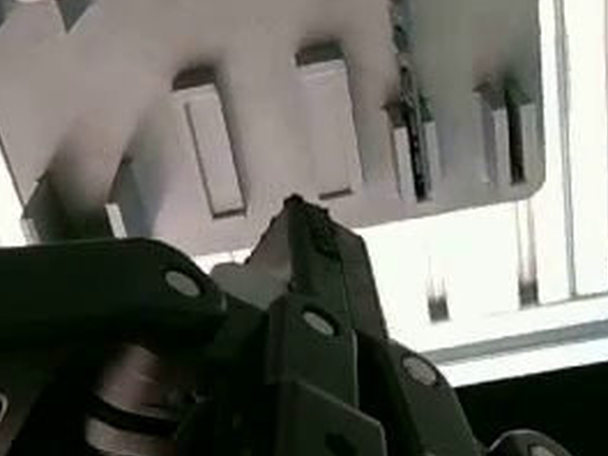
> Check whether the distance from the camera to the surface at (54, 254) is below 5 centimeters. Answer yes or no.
No.
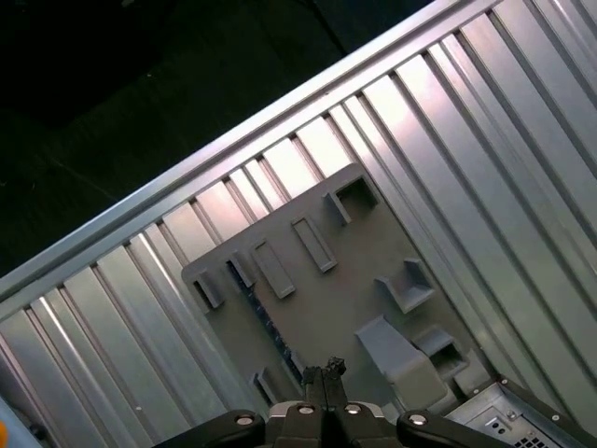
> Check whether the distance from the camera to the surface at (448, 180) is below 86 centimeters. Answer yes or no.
Yes.
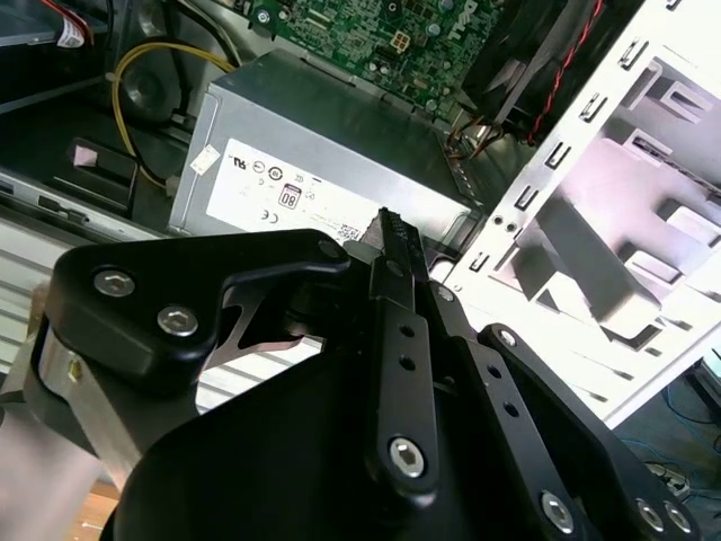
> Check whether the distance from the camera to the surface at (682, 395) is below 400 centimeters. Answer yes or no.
Yes.
